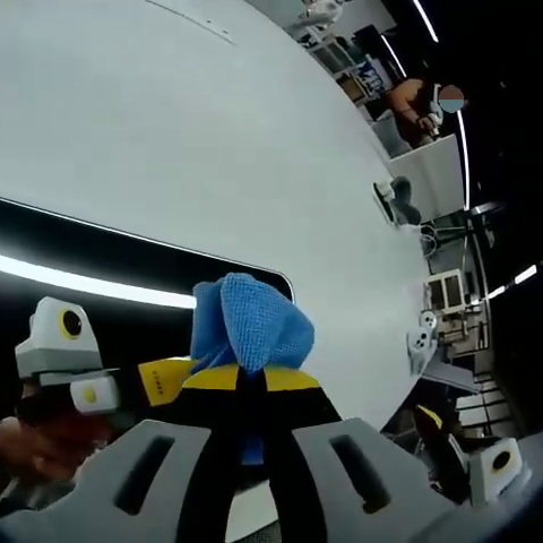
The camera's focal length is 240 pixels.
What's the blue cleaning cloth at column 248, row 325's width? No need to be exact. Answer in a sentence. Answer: The real-world width of the blue cleaning cloth at column 248, row 325 is close to 49 mm.
